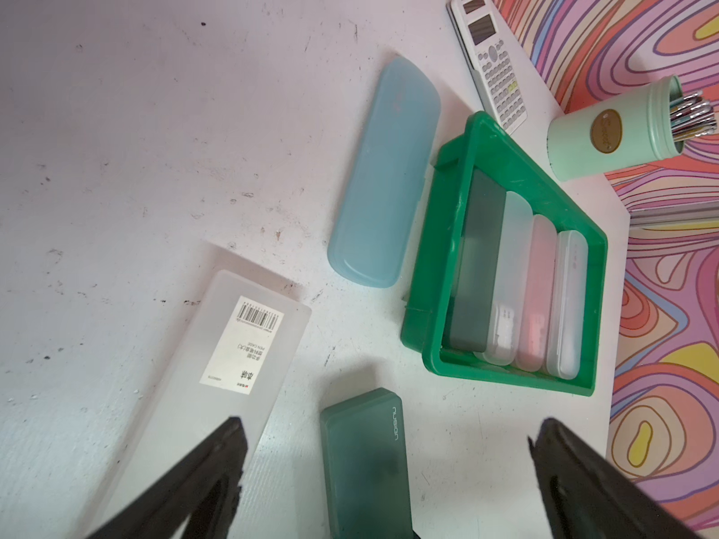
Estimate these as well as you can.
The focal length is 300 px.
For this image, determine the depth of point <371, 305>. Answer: ~30 centimetres
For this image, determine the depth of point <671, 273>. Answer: ~65 centimetres
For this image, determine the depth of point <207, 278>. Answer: ~23 centimetres
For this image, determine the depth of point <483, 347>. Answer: ~34 centimetres
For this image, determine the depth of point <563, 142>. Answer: ~46 centimetres
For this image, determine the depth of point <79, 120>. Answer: ~19 centimetres
